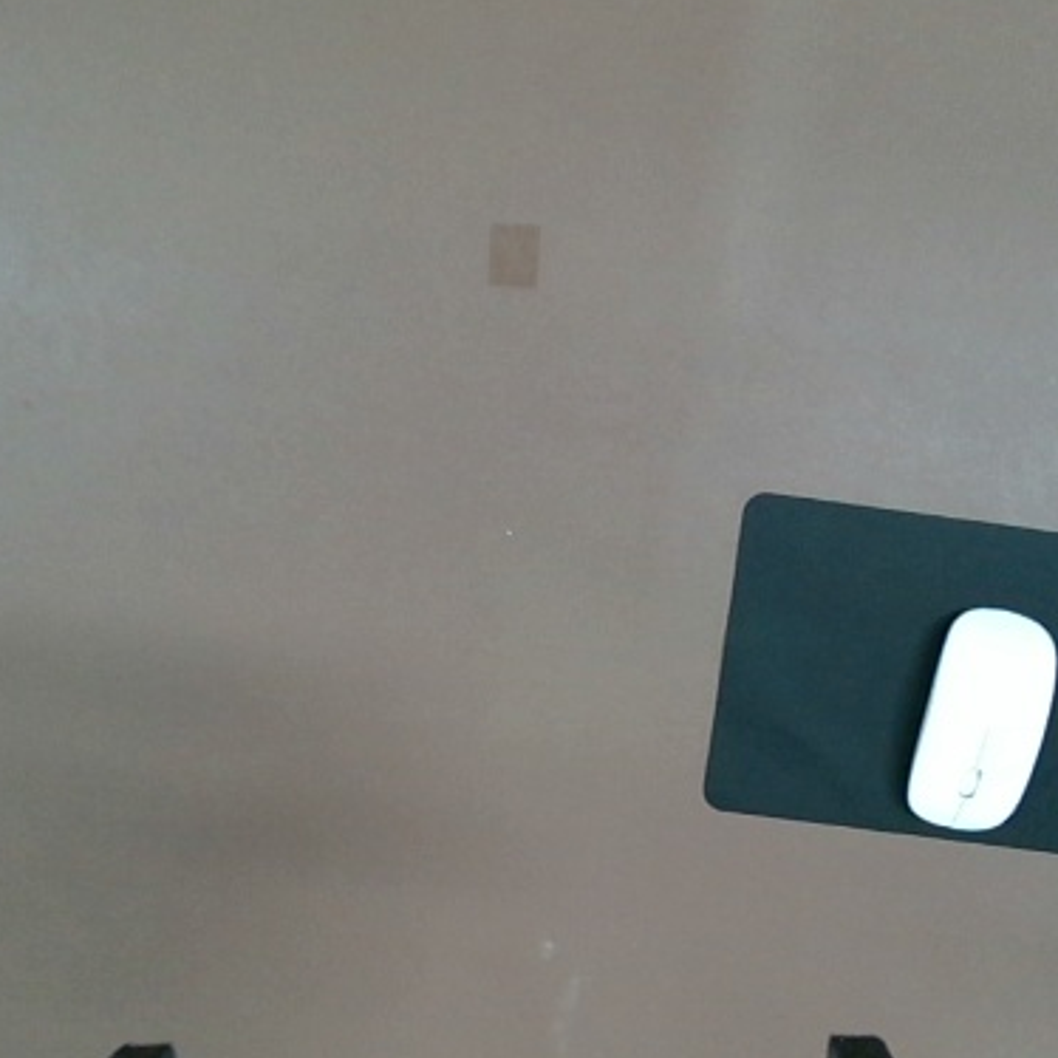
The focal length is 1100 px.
Q1. To grasp the white mouse, what opening width is needed?
a. 130 mm
b. 59 mm
A1. b

Q2. The length of the white mouse is what?
a. 61 mm
b. 112 mm
c. 33 mm
d. 208 mm
A2. b

Q3. camera to the white mouse distance pls
a. 66 mm
b. 134 mm
c. 550 mm
d. 272 mm
A3. c

